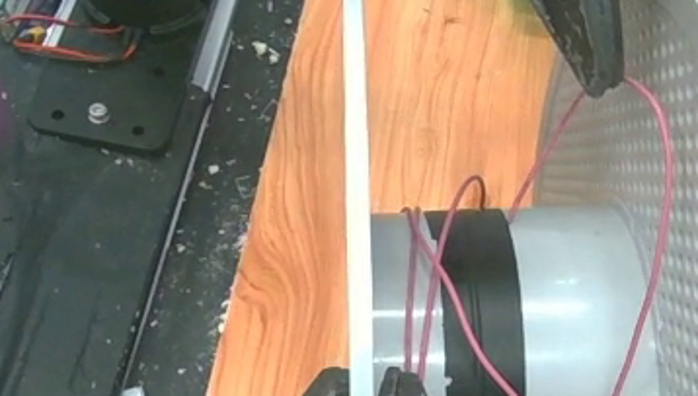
distance from camera to point x=388, y=359? In millimetres, please. Answer in JSON.
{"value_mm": 169}
Farther one, point x=80, y=299 or point x=275, y=55? Answer in JSON.
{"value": "point x=275, y=55"}
Point x=170, y=196 is how far from the camera? In millimetres, please. Answer in JSON.
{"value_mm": 424}
Hey, which is nearer the camera, point x=663, y=356 or point x=116, y=100? Answer in JSON.
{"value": "point x=663, y=356"}
Looking at this photo, what's the depth of point x=636, y=235? In millimetres, please. Answer in JSON.
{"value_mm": 180}
